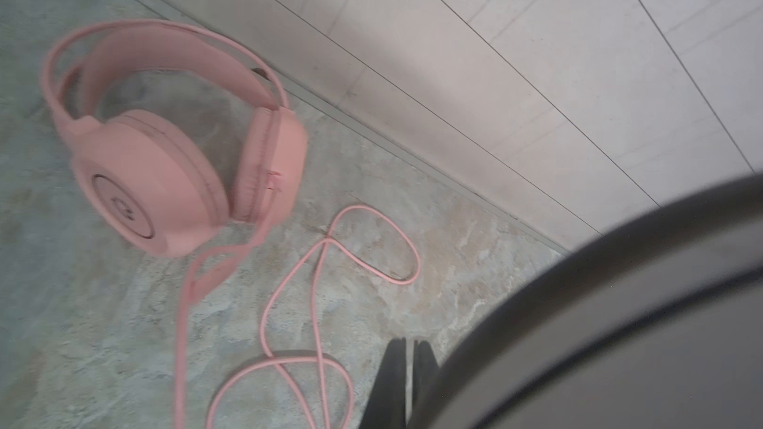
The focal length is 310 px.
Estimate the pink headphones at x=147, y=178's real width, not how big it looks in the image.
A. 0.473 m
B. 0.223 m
B
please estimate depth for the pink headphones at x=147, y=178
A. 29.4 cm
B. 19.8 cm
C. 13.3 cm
B
